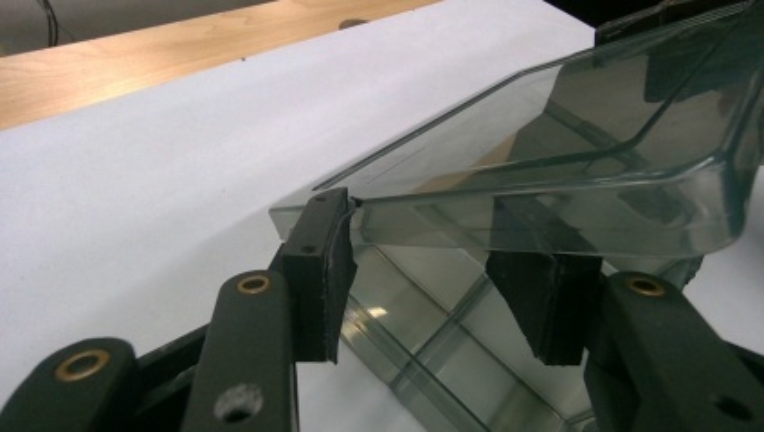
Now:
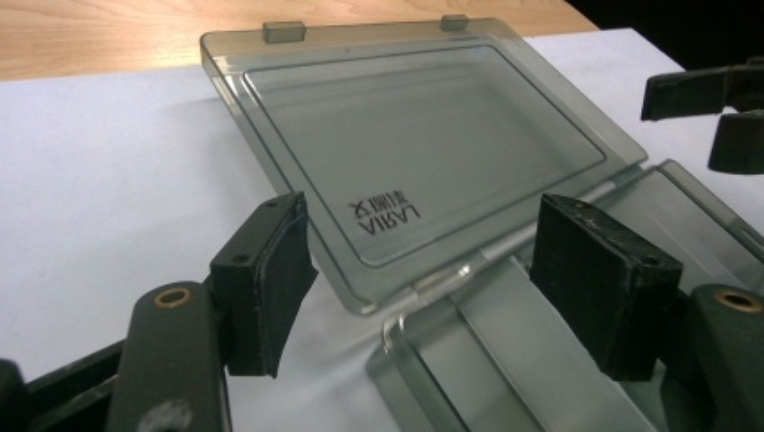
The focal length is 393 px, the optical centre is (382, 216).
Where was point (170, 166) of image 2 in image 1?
[108, 181]
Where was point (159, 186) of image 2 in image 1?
[102, 198]
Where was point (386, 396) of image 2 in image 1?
hidden
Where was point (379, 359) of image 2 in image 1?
hidden
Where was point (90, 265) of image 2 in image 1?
[61, 265]
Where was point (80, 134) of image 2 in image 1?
[25, 172]
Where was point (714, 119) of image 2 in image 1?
hidden
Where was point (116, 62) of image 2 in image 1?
[42, 112]
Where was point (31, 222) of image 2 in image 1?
[4, 244]
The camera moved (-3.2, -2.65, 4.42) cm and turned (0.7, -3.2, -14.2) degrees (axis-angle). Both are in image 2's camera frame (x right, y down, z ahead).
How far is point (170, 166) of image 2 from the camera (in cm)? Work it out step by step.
In image 1: (108, 181)
Lens distortion: small
Without the rotation = (108, 181) rotated by (-0.7, 3.2, 14.2) degrees = (155, 126)
Parallax in y = 126 - 166 = -40 px
Pixels from centre = 126 - 216 = -90 px
Depth = (focal length * move down - pixels from centre * move ahead) / parallax = (393 * (-2.65) - (-90) * 4.42) / (-40) = (-1041.45 - (-397.8)) / (-40) = -643.65 / (-40) = 16.1 cm
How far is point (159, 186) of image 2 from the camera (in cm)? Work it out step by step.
In image 1: (102, 198)
Lens distortion: small
Without the rotation = (102, 198) rotated by (-0.7, 3.2, 14.2) degrees = (146, 140)
Parallax in y = 140 - 186 = -46 px
Pixels from centre = 140 - 216 = -76 px
Depth = (focal length * move down - pixels from centre * move ahead) / parallax = (393 * (-2.65) - (-76) * 4.42) / (-46) = (-1041.45 - (-335.92)) / (-46) = -705.53 / (-46) = 15.3 cm
